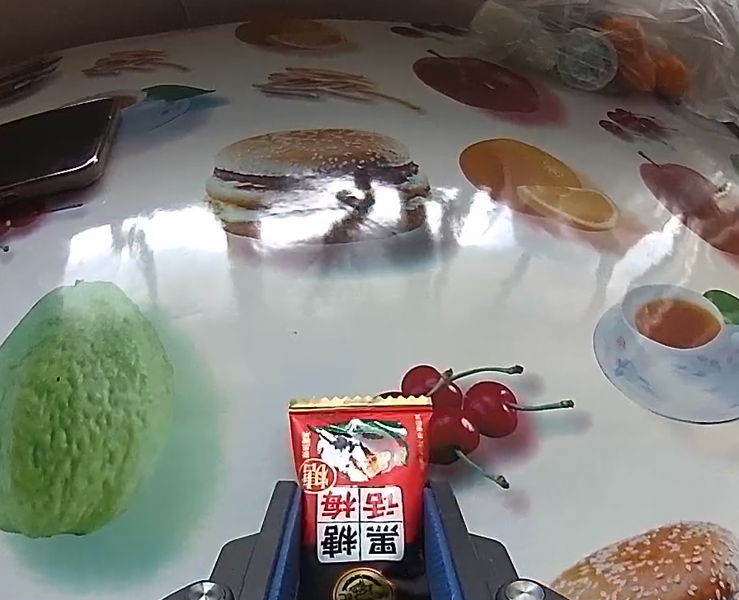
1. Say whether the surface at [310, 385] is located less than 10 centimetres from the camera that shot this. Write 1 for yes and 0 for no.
0
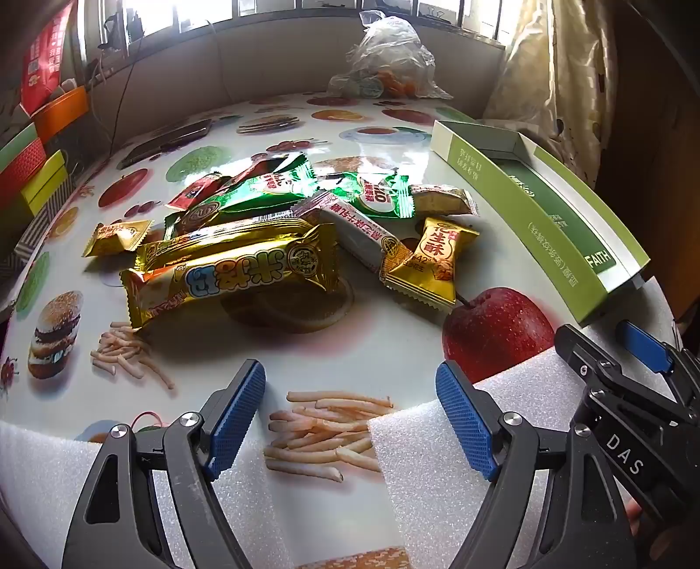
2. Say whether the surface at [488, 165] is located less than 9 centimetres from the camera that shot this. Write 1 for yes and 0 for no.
0
